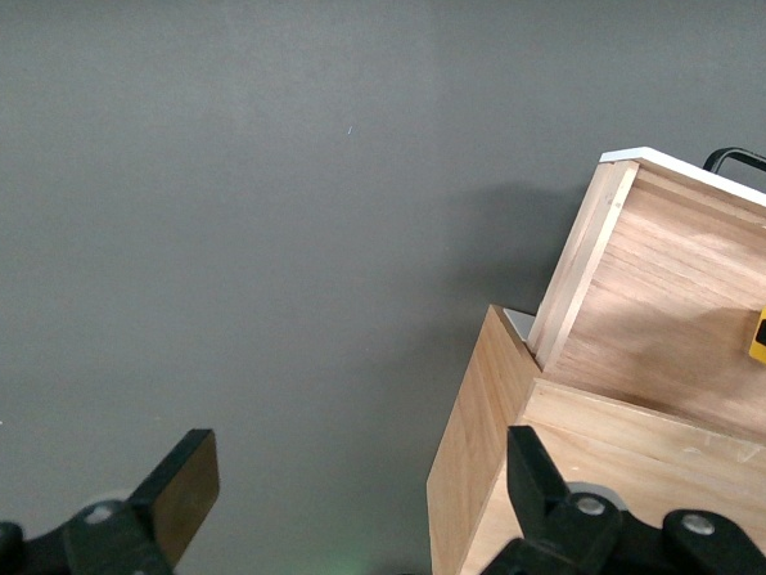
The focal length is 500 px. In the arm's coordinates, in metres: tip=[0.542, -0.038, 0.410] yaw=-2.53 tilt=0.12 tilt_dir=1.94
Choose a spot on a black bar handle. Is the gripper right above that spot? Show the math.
Black bar handle: pixel (735, 153)
Where the gripper would land: (397, 250)
Error right in the picture: about 0.289 m
Error up in the picture: about 0.099 m
Picture right, in the arm's axes = (cos(yaw), sin(yaw)) = (cos(-2.53), sin(-2.53)) = (-0.819, -0.574)
Picture up, in the arm's axes = (-sin(yaw), cos(yaw)) = (0.574, -0.819)
Move = error right * picture right + error up * picture up = 0.289 * (-0.819, -0.574) + 0.099 * (0.574, -0.819) = (-0.180, -0.247) m
Goal = tip + move = (0.542, -0.038) + (-0.180, -0.247) = (0.362, -0.285) m
Distance to move = sqrt((-0.180)^2 + (-0.247)^2) = 0.306 m
Lined up (within 0.02 m)? 0.306 >= 0.02, so no
